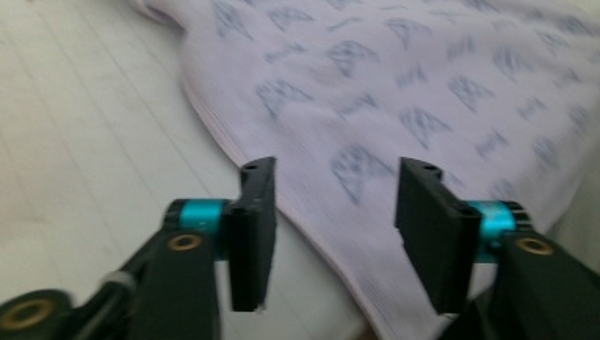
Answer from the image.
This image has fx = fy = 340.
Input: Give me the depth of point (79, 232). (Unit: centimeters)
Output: 13.1 cm
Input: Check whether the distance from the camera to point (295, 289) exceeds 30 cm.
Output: no
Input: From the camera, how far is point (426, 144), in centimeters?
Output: 18.6 cm
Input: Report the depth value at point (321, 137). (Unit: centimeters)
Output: 17.8 cm
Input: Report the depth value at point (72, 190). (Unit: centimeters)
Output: 14.1 cm
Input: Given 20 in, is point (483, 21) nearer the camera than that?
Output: yes
